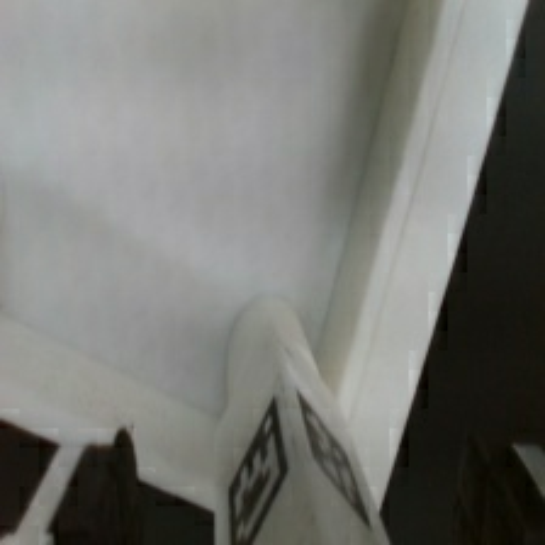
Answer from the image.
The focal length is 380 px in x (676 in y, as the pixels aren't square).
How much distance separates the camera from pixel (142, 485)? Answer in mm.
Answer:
Around 159 mm.
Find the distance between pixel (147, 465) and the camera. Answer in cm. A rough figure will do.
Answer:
Around 13 cm.
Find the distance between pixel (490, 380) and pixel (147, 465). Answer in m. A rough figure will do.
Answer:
Around 0.15 m.
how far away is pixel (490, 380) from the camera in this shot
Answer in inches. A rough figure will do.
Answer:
Around 7 in.
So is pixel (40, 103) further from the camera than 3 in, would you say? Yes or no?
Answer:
Yes.
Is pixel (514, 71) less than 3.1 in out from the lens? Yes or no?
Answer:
No.
